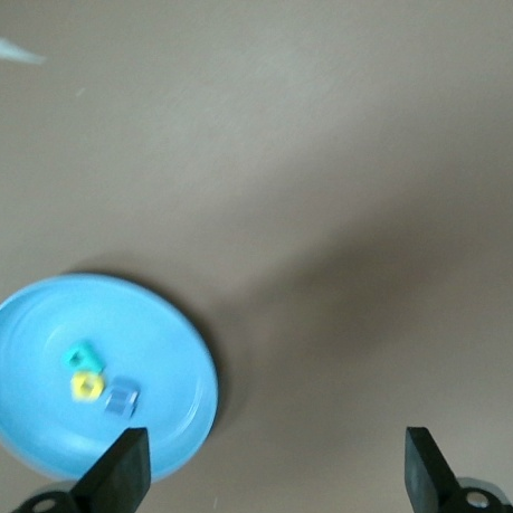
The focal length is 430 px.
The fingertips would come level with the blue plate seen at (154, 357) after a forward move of 20.2 cm.
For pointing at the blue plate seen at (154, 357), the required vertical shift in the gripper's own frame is down.
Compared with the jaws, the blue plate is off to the left.
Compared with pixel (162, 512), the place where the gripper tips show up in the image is higher.
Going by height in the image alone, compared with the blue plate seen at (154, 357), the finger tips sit lower.
